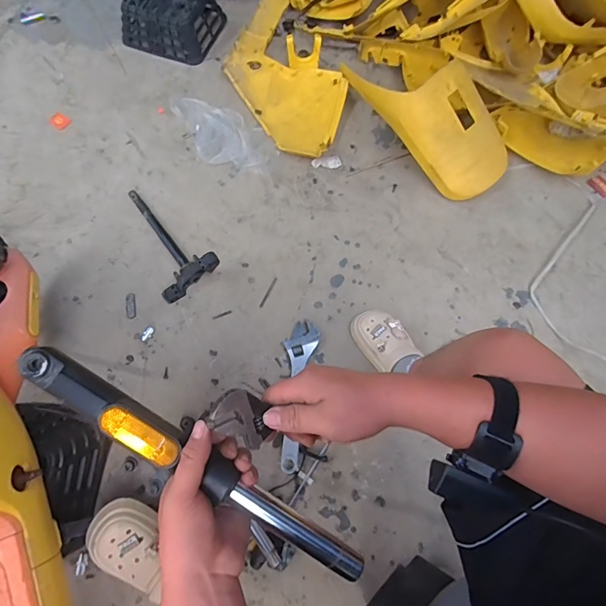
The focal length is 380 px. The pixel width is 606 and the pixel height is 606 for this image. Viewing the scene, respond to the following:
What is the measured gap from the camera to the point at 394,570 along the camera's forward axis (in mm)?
795

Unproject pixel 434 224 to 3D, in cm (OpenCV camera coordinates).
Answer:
(37.1, -22.3, 108.5)

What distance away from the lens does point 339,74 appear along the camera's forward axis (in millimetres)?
1239

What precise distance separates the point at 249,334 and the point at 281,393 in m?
0.64

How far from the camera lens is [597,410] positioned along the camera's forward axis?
1.046ft

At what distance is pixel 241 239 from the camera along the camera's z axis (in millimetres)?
1084

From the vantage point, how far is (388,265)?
1.05m

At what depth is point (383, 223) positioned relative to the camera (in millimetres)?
1097

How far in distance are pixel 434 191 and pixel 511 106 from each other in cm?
36.6

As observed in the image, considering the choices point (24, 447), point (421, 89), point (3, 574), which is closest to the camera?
point (3, 574)

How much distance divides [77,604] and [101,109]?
135.2 cm

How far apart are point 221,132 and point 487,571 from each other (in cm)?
123.8

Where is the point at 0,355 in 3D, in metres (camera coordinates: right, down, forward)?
(-0.515, 0.089, 0.652)

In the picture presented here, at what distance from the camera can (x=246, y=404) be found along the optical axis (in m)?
0.34

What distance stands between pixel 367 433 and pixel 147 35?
1547 millimetres

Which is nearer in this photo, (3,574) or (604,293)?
(3,574)

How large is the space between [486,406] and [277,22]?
1502 millimetres

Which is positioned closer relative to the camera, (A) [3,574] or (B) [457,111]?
(A) [3,574]

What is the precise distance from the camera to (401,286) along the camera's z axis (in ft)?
3.36

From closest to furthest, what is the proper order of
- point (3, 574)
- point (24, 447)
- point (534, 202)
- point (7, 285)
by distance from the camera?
point (3, 574) < point (24, 447) < point (7, 285) < point (534, 202)

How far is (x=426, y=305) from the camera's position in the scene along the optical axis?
1.01 metres

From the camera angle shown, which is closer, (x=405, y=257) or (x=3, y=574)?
(x=3, y=574)

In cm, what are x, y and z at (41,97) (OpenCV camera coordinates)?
(-87.0, -68.3, 127.4)
